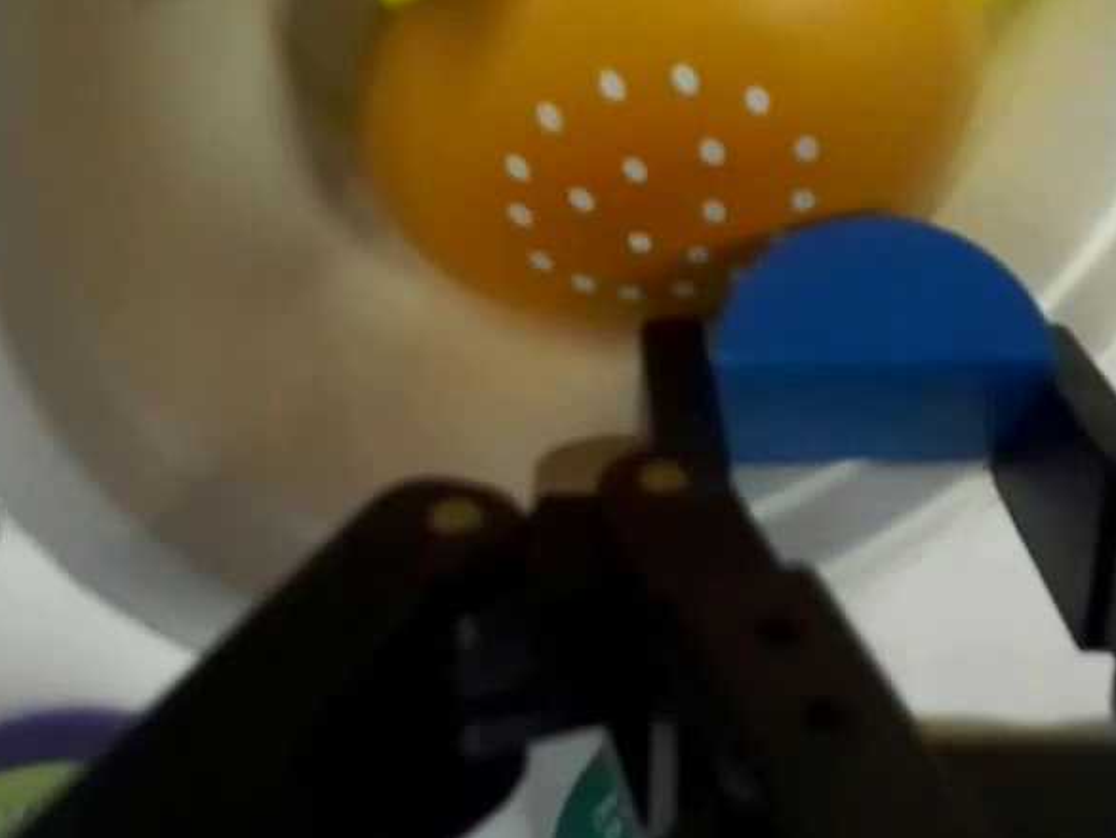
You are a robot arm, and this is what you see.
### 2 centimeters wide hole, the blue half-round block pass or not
no

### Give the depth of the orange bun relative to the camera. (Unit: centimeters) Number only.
14.4

